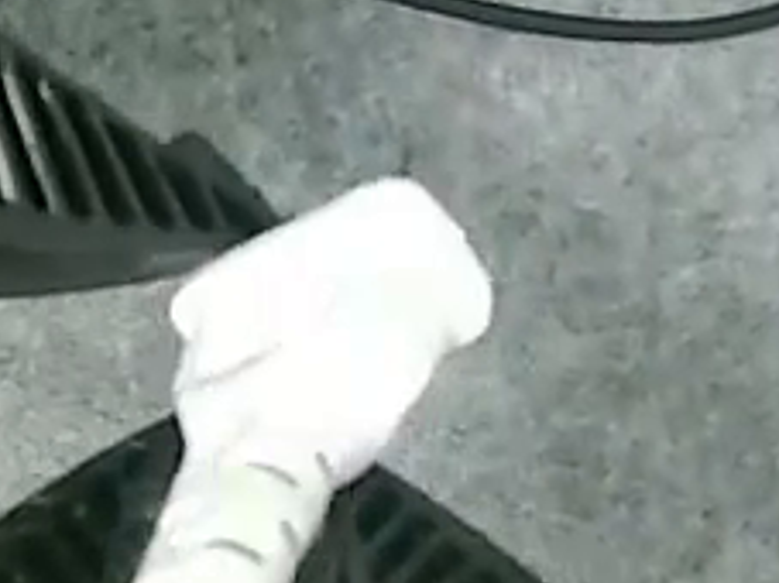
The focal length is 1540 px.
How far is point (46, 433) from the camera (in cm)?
23.0
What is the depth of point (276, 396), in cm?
11.7
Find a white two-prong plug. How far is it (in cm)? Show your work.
Pixel: (317, 324)
Opposite edges: (179, 340), (361, 470)
Size in the image = sqrt((361 - 179)^2 + (470 - 340)^2) = 224 px
Actual size ≈ 1.8 cm
Depth = focal length * actual size / size in the image = 1540 * 1.8 / 224 = 12.4 cm
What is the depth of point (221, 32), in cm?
22.2
